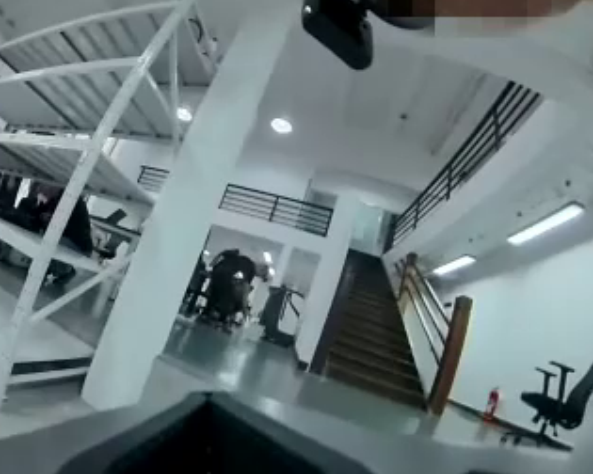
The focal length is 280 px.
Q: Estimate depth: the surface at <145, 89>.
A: About 1083mm.
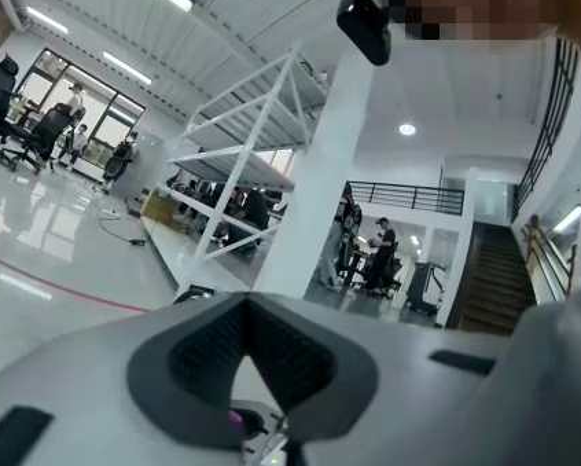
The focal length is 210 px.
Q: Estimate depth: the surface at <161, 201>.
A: About 2296mm.
